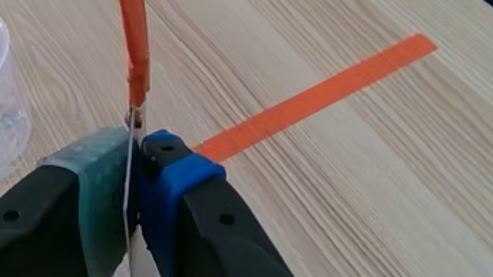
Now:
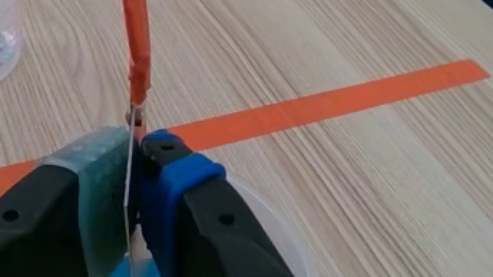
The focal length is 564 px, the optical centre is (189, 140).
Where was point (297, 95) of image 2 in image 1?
[263, 108]
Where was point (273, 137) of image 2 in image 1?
[245, 153]
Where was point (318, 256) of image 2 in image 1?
[288, 253]
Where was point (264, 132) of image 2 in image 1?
[237, 151]
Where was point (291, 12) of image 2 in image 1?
[253, 22]
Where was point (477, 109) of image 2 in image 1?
[425, 85]
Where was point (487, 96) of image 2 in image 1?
[435, 70]
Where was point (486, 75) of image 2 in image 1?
[434, 47]
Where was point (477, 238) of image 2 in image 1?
[421, 212]
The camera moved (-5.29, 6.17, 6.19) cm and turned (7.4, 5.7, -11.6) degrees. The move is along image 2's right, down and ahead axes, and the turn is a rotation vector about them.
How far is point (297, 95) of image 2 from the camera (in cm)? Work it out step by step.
In image 1: (263, 108)
Lens distortion: small
Corrected for the turn = (263, 108) rotated by (-7.4, -5.7, 11.6) degrees = (204, 190)
Parallax in y = 190 - 95 = 95 px
Pixels from centre = 190 - 140 = 50 px
Depth = (focal length · move down - pixels from centre · move ahead) / parallax = (564 · 6.17 - 50 · 6.19) / 95 = (3479.88 - 309.5) / 95 = 3170.38 / 95 = 33.4 cm
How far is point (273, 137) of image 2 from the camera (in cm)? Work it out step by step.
In image 1: (245, 153)
Lens distortion: small
Corrected for the turn = (245, 153) rotated by (-7.4, -5.7, 11.6) degrees = (178, 231)
Parallax in x = 178 - 273 = -95 px
Pixels from centre = 178 - 189 = -11 px
Depth = (focal length · move right - pixels from centre · move ahead) / parallax = (564 · (-5.29) - (-11) · 6.19) / (-95) = (-2983.56 - (-68.09)) / (-95) = -2915.47 / (-95) = 30.7 cm
